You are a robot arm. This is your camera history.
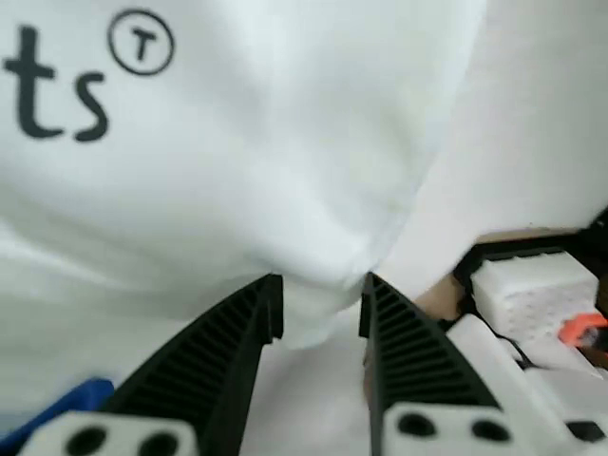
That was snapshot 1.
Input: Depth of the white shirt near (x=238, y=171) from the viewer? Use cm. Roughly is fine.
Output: Around 12 cm.
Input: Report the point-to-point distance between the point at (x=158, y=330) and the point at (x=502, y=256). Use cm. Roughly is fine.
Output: Straight line: 14 cm.
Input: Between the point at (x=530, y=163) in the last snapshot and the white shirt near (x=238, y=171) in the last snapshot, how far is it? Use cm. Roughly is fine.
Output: Somewhere around 11 cm.
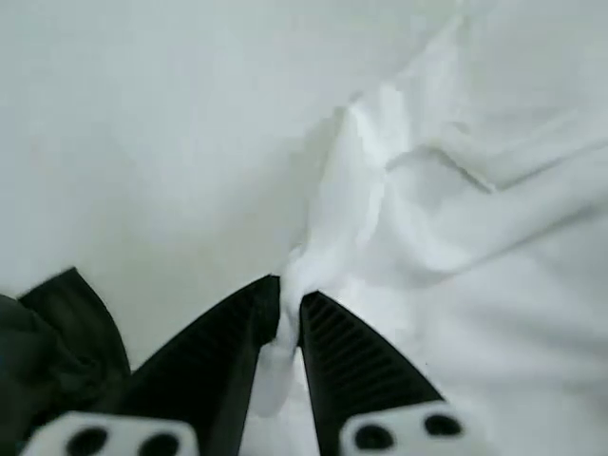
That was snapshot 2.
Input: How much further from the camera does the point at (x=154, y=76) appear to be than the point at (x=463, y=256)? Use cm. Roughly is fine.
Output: 9 cm, approximately.
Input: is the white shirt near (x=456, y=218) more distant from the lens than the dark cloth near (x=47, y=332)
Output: No
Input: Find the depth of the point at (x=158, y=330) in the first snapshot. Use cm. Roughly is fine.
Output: I'd estimate 15 cm.
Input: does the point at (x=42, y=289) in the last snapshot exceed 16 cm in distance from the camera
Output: Yes
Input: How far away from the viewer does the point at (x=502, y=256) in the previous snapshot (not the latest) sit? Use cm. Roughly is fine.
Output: It's about 18 cm away.
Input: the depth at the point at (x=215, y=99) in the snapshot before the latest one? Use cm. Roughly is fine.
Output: 10 cm, roughly.
